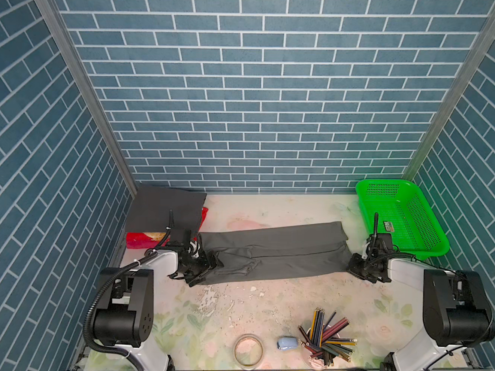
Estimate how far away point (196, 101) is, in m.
0.939
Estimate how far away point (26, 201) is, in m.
0.669
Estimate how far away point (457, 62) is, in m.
0.853
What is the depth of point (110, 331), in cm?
47.4
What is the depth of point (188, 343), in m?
0.835
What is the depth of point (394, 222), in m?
1.139
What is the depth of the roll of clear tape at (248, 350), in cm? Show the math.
True size ≈ 9.9 cm
Edges: (236, 338), (261, 363)
Size in the image = sqrt((261 - 236)^2 + (363 - 338)^2) = 35 px
Focal length ≈ 280 px
Distance from the camera = focal length * true size / size in the image = 280 * 9.9 / 35 = 79.2 cm
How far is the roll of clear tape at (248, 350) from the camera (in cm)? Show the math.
True size ≈ 9.3 cm
Edges: (237, 362), (260, 339)
Size in the image = sqrt((260 - 237)^2 + (362 - 339)^2) = 33 px
Distance from the camera = focal length * true size / size in the image = 280 * 9.3 / 33 = 78.9 cm
